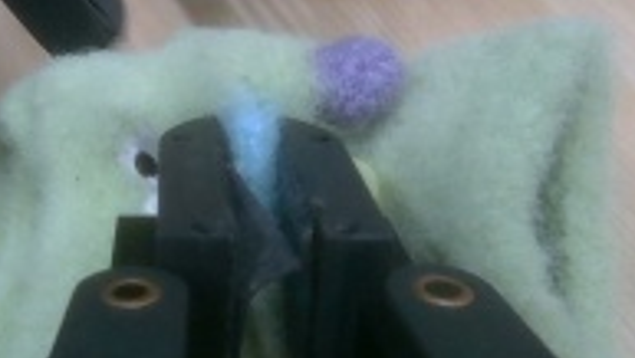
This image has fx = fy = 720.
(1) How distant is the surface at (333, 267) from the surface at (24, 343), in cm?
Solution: 4.2
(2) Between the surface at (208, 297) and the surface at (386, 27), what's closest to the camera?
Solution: surface at (208, 297)
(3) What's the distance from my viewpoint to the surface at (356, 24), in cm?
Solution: 22.6
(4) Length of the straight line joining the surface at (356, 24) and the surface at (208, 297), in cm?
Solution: 16.5
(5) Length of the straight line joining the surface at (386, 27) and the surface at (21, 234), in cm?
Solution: 15.3
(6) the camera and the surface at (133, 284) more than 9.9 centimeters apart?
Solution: Nope
